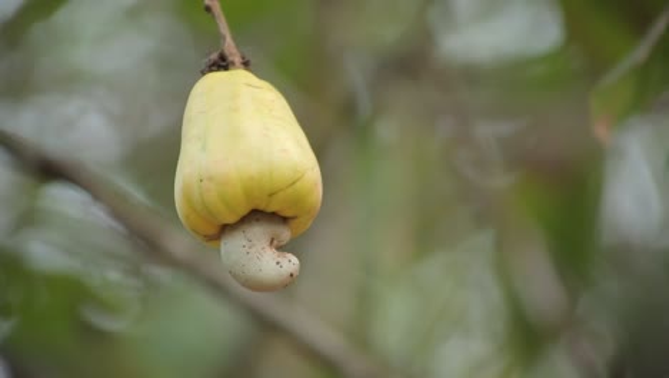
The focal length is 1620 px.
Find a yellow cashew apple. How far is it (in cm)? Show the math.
Location: (246, 178)
Edges: (226, 72), (269, 289)
Apparent span = √((269 − 226)² + (289 − 72)²) = 221 px
Physical span ≈ 8.7 cm
Depth = focal length × physical span ÷ apparent span = 1620 × 8.7 ÷ 221 = 63.8 cm
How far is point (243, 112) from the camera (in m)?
0.650
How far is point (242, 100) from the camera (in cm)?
65.9
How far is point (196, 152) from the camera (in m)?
0.639
